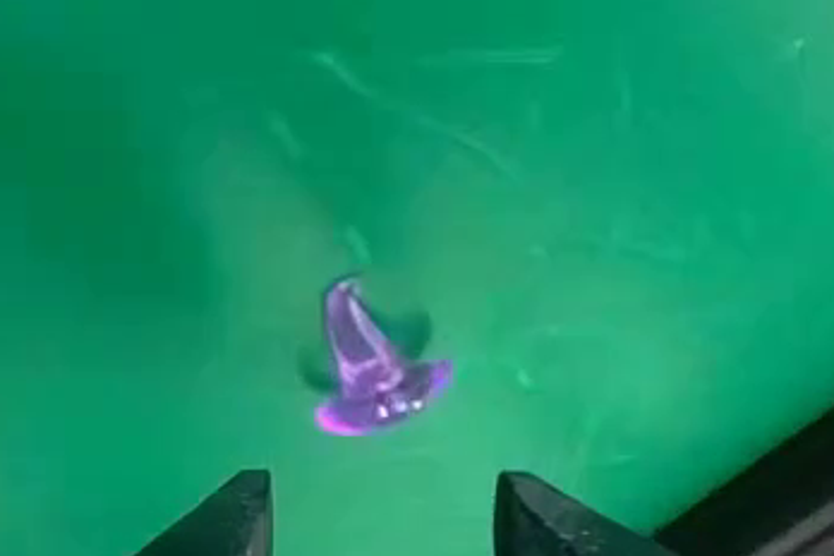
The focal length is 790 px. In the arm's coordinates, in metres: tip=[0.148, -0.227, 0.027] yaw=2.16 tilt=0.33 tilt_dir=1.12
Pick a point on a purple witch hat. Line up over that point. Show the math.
Purple witch hat: pixel (389, 387)
Going straight down, the gripper lands at: (356, 372)
Offset right in the image ~ 0.007 m
Offset up in the image ~ -0.004 m
Image right, in the arm's axes = (cos(yaw), sin(yaw)) = (cos(2.16), sin(2.16)) = (-0.556, 0.831)
Image up, in the arm's axes = (-sin(yaw), cos(yaw)) = (-0.831, -0.556)
Move = offset right * image right + offset up * image up = 0.007 * (-0.556, 0.831) + (-0.004) * (-0.831, -0.556) = (-0.001, 0.008) m
New position = tip + move = (0.148, -0.227) + (-0.001, 0.008) = (0.147, -0.219) m
Length of the move = sqrt((-0.001)**2 + 0.008**2) = 0.008 m
Lined up already (within 0.02 m)? 0.008 < 0.02, so yes
